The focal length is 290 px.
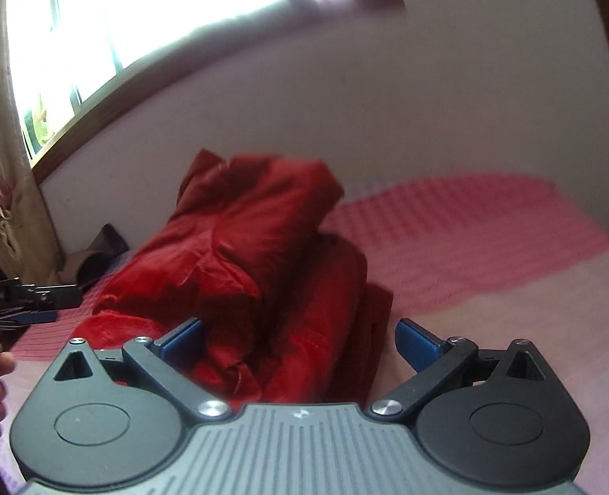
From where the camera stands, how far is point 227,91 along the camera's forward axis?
526 mm

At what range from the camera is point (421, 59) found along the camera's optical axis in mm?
454

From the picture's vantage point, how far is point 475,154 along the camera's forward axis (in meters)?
0.522

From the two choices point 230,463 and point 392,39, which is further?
point 392,39

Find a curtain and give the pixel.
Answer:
(10, 183)

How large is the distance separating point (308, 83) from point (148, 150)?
0.388 m

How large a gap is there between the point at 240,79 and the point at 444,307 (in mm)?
535

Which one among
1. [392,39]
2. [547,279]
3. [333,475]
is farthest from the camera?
[392,39]

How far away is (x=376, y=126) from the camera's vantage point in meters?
0.530

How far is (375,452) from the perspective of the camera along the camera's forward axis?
0.043 meters

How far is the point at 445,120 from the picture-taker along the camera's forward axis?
50.3 cm

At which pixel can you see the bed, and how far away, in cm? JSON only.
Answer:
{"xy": [482, 244], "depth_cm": 32.6}

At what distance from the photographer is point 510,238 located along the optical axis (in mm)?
319

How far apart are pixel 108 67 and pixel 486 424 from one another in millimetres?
933

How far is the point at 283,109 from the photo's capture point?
21.08 inches

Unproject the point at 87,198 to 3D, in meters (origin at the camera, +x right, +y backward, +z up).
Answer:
(-0.619, -0.674, 0.143)

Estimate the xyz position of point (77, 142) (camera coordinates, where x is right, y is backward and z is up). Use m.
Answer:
(-0.624, -0.605, 0.294)

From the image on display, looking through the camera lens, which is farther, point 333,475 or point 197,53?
point 197,53

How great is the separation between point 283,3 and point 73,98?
67.0cm

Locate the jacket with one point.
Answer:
(244, 263)
